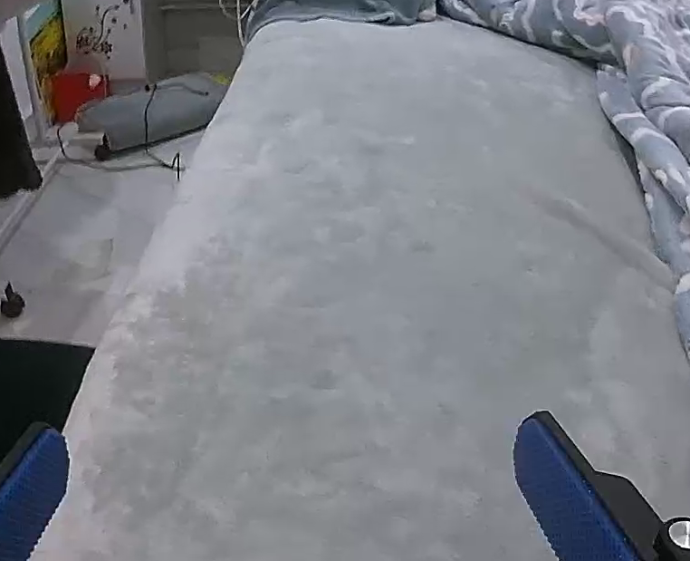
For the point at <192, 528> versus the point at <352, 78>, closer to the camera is the point at <192, 528>.
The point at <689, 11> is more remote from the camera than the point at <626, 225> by 36.5 cm.
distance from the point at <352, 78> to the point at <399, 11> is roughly 45.4 cm
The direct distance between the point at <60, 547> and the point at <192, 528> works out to 6.9 cm.
